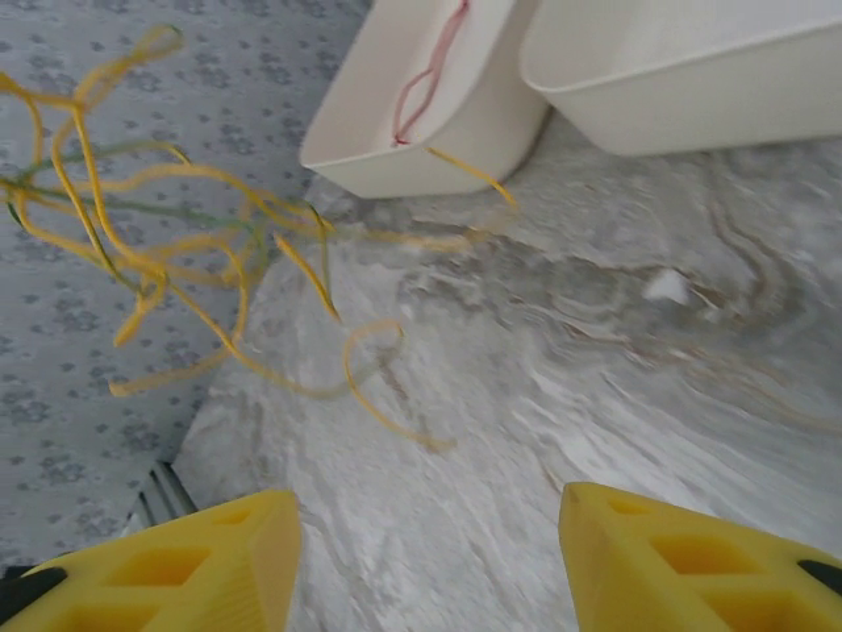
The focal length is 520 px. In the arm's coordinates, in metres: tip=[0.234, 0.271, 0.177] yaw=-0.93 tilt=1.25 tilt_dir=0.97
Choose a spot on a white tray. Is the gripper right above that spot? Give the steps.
White tray: at (650, 75)
Going straight down, the gripper lands at: (742, 611)
Error right in the image ≈ 0.063 m (measured parallel to the ground, though from here the point appears left of the landing spot)
Error up in the image ≈ 0.186 m
Image right, in the arm's axes = (cos(yaw), sin(yaw)) = (cos(-0.93), sin(-0.93)) = (0.598, -0.802)
Image up, in the arm's axes = (-sin(yaw), cos(yaw)) = (0.802, 0.598)
Move = error right · image right + error up · image up = 0.063 · (0.598, -0.802) + 0.186 · (0.802, 0.598) = (0.187, 0.061) m
Goal = tip + move = (0.234, 0.271) + (0.187, 0.061) = (0.421, 0.332) m
Length of the move = √(0.187² + 0.061²) = 0.197 m
Lined up (within 0.02 m)? 0.197 ≥ 0.02, so no
